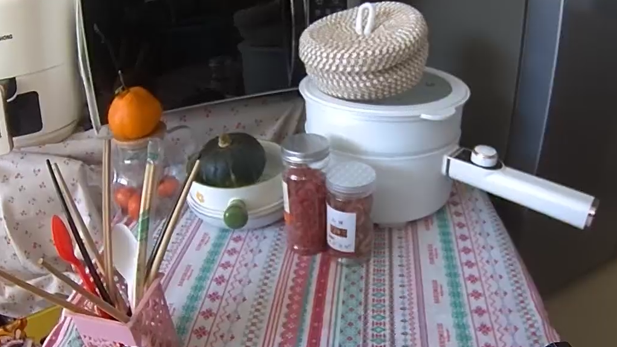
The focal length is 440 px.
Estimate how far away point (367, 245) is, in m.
0.561
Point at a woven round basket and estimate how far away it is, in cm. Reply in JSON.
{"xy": [364, 51], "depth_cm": 49.1}
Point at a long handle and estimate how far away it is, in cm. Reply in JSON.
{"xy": [527, 186], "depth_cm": 53.0}
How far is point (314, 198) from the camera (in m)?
0.540
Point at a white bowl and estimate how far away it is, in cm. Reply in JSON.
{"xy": [241, 202], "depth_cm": 57.0}
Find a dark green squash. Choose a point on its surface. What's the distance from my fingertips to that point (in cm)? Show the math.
Where the fingertips would meet: pixel (351, 334), depth ≈ 12.9 cm
Dark green squash: pixel (232, 160), depth ≈ 59.4 cm
Forward = object depth − fingertip depth = 59.4 − 12.9 = 46.5 cm
Right of the fingertips ≈ -16.1 cm
Down from the fingertips ≈ -10.7 cm
Total distance = √(forward² + right² + down²) = √(46.5² + (-16.1)² + (-10.7)²) = 50.4 cm
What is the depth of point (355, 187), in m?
0.500
